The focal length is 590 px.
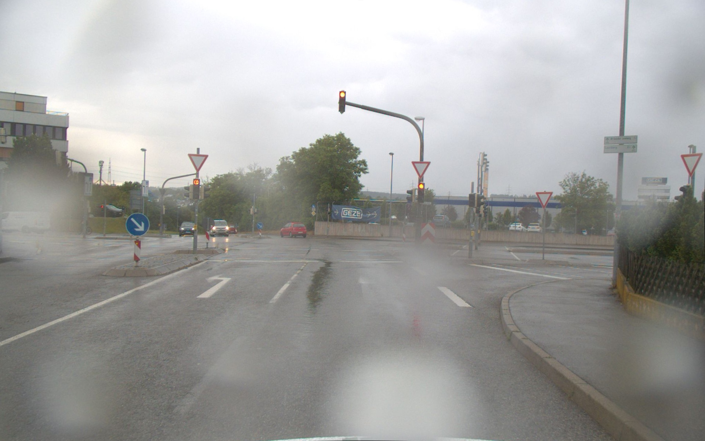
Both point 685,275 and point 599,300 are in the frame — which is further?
point 599,300

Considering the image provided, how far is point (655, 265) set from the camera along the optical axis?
877 cm

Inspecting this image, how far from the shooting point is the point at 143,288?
12785 millimetres

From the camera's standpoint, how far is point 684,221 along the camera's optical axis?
882 cm

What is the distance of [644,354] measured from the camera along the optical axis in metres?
6.45

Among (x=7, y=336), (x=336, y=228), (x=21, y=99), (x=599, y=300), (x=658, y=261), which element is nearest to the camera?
(x=7, y=336)

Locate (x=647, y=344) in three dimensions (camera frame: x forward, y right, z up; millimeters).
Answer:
(6940, 3384, -1426)

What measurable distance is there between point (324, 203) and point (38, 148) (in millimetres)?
35643

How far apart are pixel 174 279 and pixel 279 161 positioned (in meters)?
63.3

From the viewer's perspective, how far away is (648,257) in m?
9.68

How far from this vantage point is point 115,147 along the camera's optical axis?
15.5m

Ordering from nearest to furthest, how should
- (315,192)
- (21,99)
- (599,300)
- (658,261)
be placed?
(658,261) → (599,300) → (315,192) → (21,99)

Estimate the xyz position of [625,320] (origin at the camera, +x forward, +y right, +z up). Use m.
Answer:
(8.94, 4.04, -1.49)

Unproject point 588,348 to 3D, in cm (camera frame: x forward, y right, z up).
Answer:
(672, 261, -142)

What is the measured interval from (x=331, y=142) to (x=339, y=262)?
4780cm

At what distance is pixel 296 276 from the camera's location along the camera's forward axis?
15.7 metres

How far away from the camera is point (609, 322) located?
868 centimetres

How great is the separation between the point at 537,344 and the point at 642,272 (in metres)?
3.38

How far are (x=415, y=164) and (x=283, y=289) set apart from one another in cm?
1376

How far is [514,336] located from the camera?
7.70m

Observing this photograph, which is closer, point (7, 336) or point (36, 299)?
point (7, 336)

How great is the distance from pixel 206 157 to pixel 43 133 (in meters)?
65.4

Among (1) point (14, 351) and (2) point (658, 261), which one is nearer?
(1) point (14, 351)
